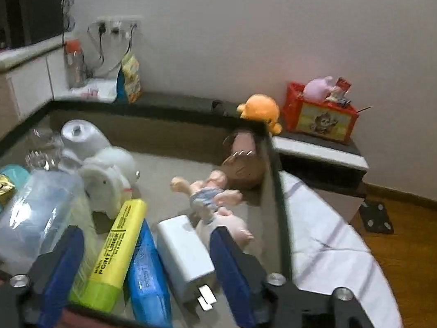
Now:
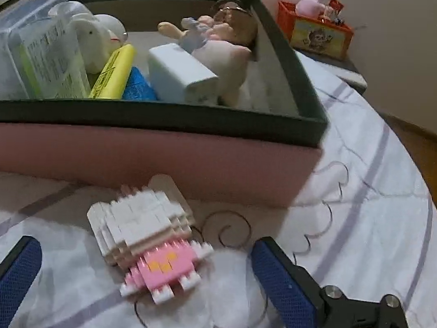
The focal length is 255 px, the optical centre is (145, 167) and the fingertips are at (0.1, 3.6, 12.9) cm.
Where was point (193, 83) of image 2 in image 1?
[194, 278]
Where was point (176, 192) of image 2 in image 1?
out of view
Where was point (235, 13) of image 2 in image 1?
[246, 159]
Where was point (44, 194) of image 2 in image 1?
out of view
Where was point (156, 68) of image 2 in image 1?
[164, 245]
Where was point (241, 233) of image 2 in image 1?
out of view
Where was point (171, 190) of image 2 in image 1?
out of view
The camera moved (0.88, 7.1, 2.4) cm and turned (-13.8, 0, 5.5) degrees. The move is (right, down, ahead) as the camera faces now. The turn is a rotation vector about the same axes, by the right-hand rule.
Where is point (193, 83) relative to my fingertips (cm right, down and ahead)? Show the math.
Match in image 1: (194, 278)
Lens distortion: too large to triangulate
Depth by eye ~ 12.6 cm
Right of the camera ~ 2.5 cm
Down from the camera ~ -4.4 cm
From the fingertips = (right, down, depth) - fingertips = (2.5, -4.4, 12.6) - (0.1, 3.6, 12.9) = (2.4, -8.0, -0.3) cm
Would the fingertips close on that exact spot? no
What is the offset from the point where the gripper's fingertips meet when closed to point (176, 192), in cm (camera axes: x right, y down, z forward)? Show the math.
Match in image 1: out of view, so can't triangulate
Depth by eye ~ 11.1 cm
Right of the camera = (x - centre x) * depth / focal length = (176 - 145) * 11.1 / 255 = 1.3 cm
Down from the camera = (y - centre y) * depth / focal length = (192 - 167) * 11.1 / 255 = 1.1 cm
From the fingertips = (right, down, depth) - fingertips = (1.3, 1.1, 11.1) - (0.1, 3.6, 12.9) = (1.2, -2.5, -1.8) cm
Would the fingertips close on that exact spot? no
